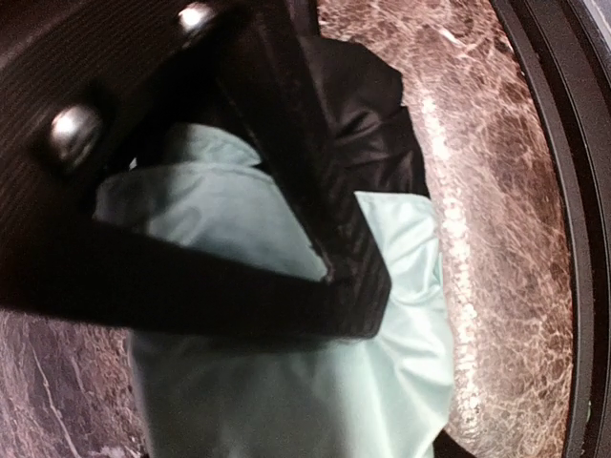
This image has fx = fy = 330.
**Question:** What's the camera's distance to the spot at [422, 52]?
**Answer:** ~102 mm

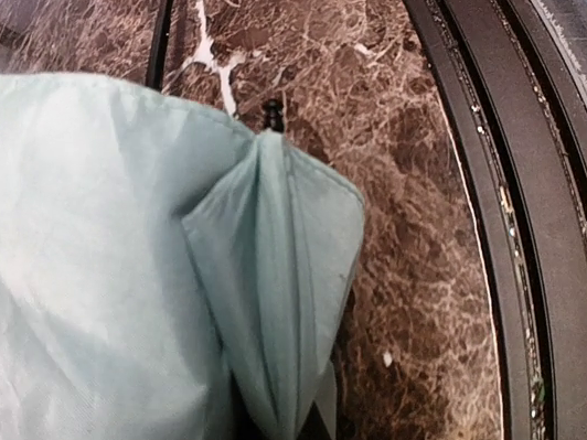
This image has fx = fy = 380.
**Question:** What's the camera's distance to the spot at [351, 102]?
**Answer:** ~157 mm

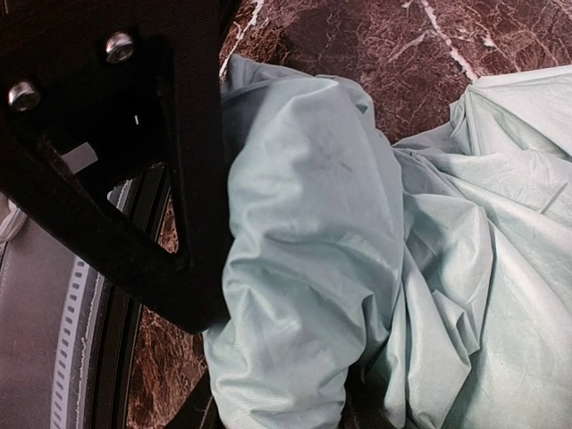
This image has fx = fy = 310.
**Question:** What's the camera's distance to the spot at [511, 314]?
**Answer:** ~75 mm

